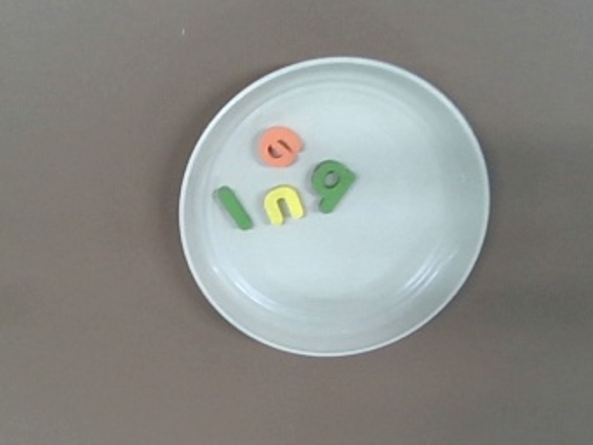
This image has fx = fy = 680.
The z-distance from the camera to the spot at pixel (313, 223) is 45.7 centimetres.
The spot at pixel (313, 223) and the spot at pixel (235, 353) are 11.5 centimetres apart.
The spot at pixel (21, 108) sits 42.9 centimetres from the camera.
The range from the camera to the spot at pixel (122, 440) is 50.6 centimetres.
The spot at pixel (296, 174) sits 44.7 centimetres from the camera.
In this image, the depth of the spot at pixel (579, 371) is roughly 50.6 centimetres.
